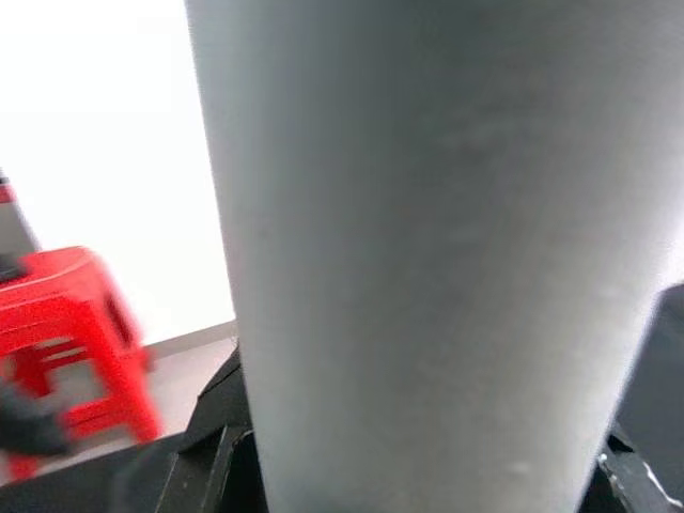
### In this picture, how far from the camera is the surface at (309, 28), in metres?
0.038

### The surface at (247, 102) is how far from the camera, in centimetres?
4.4

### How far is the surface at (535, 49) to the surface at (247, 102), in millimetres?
27

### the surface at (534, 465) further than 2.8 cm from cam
Yes.

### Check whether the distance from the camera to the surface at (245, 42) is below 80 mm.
Yes.

